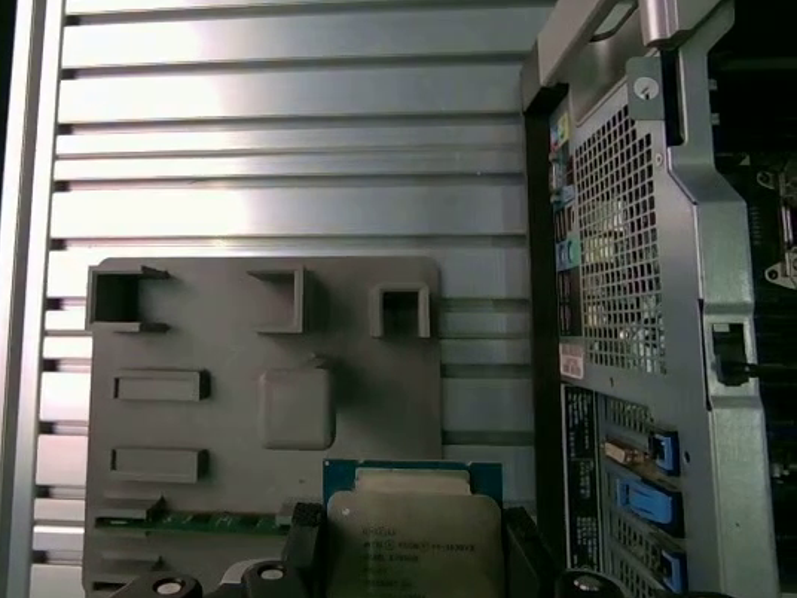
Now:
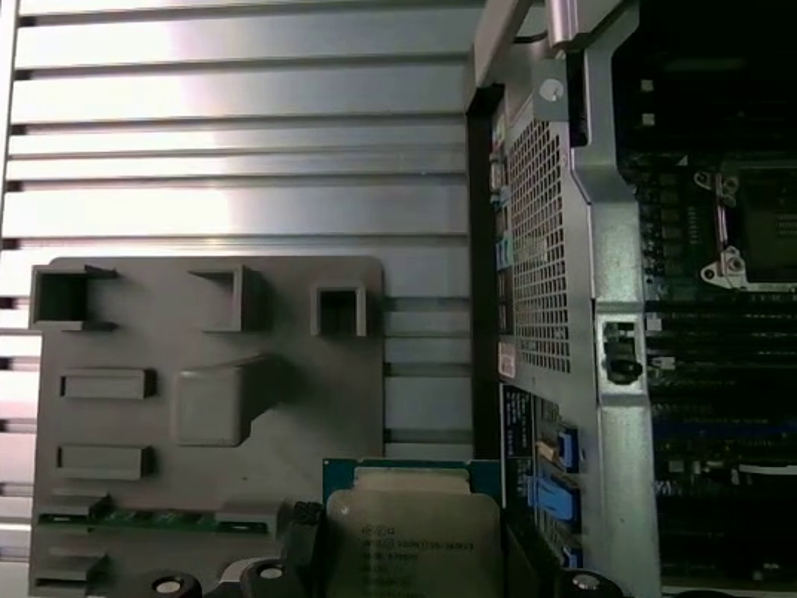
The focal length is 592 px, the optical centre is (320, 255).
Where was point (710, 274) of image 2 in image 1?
[773, 274]
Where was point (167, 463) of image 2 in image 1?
[222, 466]
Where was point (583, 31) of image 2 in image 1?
[683, 29]
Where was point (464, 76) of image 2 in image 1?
[522, 76]
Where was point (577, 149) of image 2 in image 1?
[673, 148]
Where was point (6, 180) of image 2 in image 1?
[54, 180]
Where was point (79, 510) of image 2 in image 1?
[135, 514]
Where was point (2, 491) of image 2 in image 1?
[52, 494]
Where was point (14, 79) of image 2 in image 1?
[60, 78]
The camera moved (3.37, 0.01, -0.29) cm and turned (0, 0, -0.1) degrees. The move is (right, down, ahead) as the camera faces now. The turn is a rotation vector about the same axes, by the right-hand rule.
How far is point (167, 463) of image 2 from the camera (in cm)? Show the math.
Same point in image 1: (222, 466)
Lens distortion: small
With the camera's turn undone = (222, 466) rotated by (0, 0, 0.1) degrees = (222, 466)
Disparity in x = 222 − 167 = 55 px
Pixels from centre = 222 − 320 = -98 px
Depth = (focal length × move right − pixels from centre × move ahead) / disparity = (592 × 3.37 − (-98) × (-0.29)) / 55 = (1995.04 − 28.42) / 55 = 1966.62 / 55 = 35.8 cm
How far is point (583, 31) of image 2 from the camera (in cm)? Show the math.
Same point in image 1: (683, 29)
Lens distortion: small
With the camera's turn undone = (683, 29) rotated by (0, 0, 0.1) degrees = (683, 30)
Disparity in x = 683 − 583 = 100 px
Pixels from centre = 683 − 320 = 363 px
Depth = (focal length × move right − pixels from centre × move ahead) / disparity = (592 × 3.37 − 363 × (-0.29)) / 100 = (1995.04 − (-105.27)) / 100 = 2100.31 / 100 = 21.0 cm
